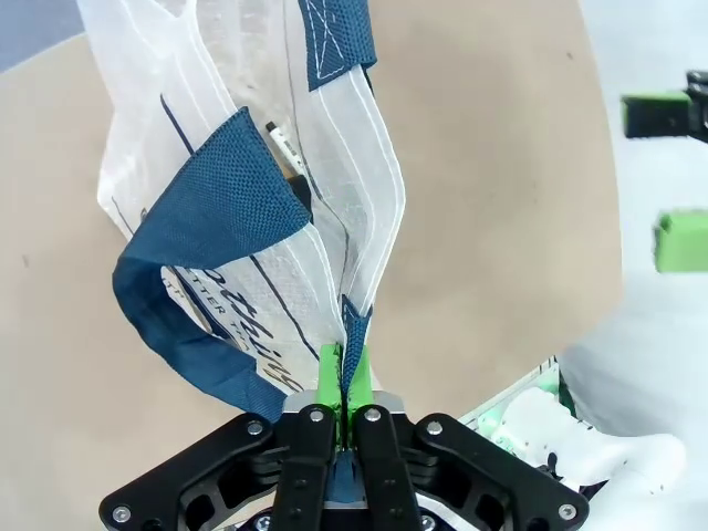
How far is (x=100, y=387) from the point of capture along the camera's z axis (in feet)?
1.144

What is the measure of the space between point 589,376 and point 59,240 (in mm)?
1440

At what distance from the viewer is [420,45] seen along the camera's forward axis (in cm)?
40.0

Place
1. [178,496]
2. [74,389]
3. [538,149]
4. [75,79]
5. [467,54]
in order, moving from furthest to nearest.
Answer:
1. [538,149]
2. [467,54]
3. [74,389]
4. [75,79]
5. [178,496]

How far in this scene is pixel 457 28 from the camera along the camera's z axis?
0.411 meters

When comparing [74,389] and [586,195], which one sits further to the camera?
[586,195]

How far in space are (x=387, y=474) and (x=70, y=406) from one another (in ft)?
1.361

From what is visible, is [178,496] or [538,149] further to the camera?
[538,149]

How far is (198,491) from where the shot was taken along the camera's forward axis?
81 mm

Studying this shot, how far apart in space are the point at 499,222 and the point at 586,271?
0.227m

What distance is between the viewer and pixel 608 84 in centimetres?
60.1

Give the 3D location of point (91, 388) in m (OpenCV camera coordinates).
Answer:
(-0.275, 0.123, 0.345)

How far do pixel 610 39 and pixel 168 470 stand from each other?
838 mm

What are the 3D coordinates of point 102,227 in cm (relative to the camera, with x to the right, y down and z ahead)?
(-23.6, -4.1, 32.4)

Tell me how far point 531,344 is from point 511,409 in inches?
7.83

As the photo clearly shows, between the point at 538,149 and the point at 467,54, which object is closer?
the point at 467,54

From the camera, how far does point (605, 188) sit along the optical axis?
566 mm

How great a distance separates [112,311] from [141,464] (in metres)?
0.188

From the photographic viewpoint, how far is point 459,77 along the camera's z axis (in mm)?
425

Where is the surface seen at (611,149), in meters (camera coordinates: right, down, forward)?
(0.432, -0.204, 0.557)

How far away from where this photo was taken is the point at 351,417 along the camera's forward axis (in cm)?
11.0

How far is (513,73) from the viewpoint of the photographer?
45.3cm

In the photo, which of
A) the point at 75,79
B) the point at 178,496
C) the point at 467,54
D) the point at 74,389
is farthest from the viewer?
the point at 467,54
